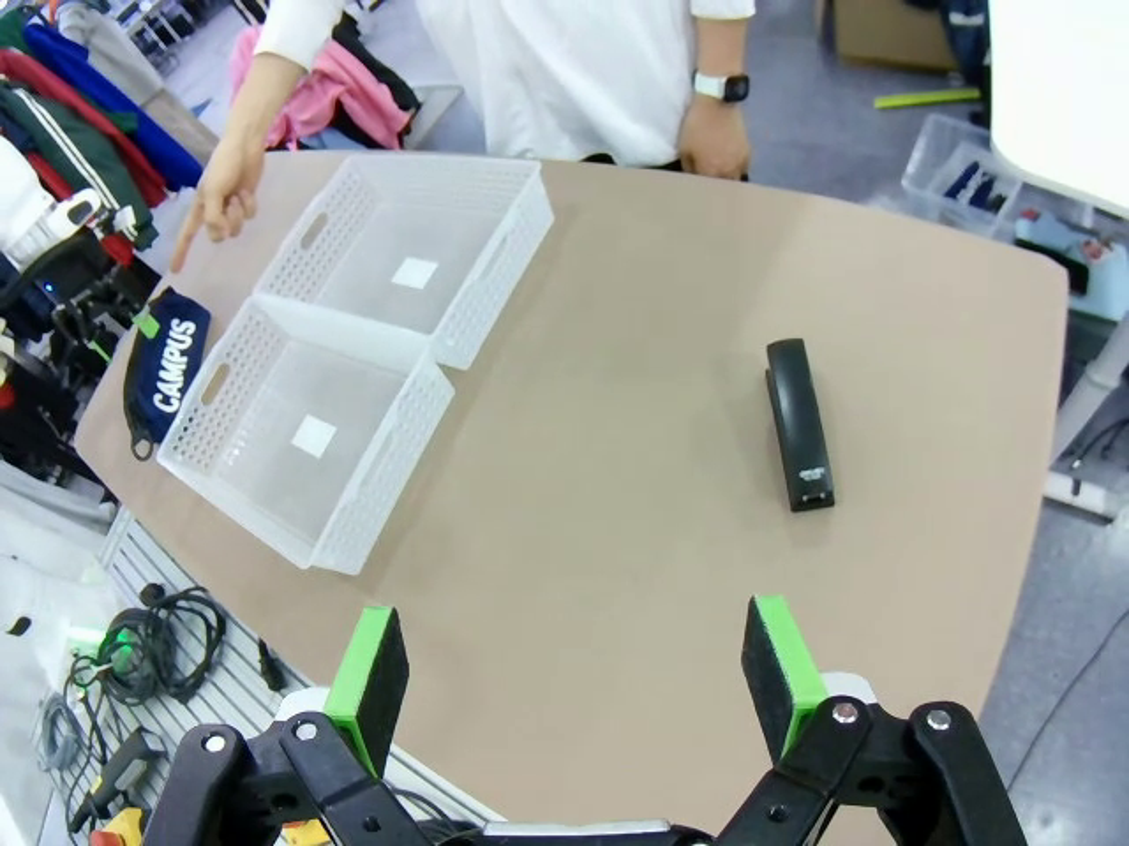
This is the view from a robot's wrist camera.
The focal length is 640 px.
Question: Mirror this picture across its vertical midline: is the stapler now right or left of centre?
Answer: Left

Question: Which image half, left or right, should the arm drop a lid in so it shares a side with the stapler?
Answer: Right

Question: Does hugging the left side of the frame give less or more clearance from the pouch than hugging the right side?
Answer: Less

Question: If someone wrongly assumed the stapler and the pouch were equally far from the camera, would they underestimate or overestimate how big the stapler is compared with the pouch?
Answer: Overestimate

